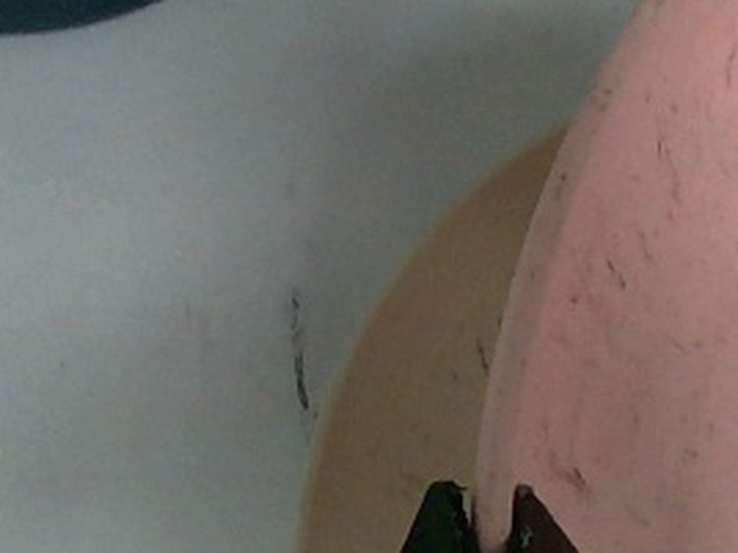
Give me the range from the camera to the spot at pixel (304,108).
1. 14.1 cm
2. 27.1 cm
2.
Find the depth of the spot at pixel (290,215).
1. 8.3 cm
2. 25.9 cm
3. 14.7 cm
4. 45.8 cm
2.
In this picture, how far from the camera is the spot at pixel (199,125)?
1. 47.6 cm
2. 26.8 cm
2.
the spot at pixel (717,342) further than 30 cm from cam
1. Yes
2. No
2.
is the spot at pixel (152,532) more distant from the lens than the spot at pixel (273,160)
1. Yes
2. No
2.
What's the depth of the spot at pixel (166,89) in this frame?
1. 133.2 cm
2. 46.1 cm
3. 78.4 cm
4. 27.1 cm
4.
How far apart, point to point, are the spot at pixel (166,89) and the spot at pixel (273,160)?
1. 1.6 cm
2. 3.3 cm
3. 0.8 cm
2.
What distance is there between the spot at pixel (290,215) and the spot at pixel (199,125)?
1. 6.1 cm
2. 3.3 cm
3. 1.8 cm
2.
